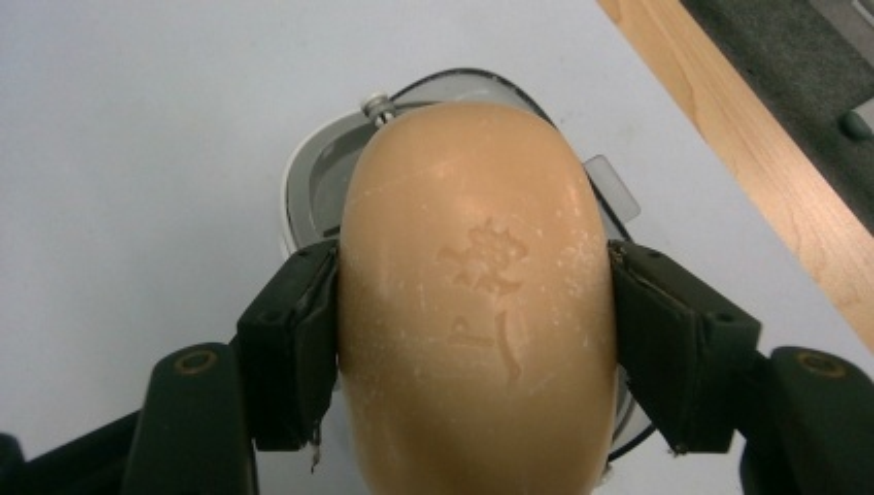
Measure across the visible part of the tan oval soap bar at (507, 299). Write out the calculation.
Actual size: about 5.2 cm
Endpoints: (341, 299), (611, 299)
Size in the image = 611 - 341 = 270 px
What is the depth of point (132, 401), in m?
0.157
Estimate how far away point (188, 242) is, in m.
0.173
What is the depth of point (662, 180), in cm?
19.9
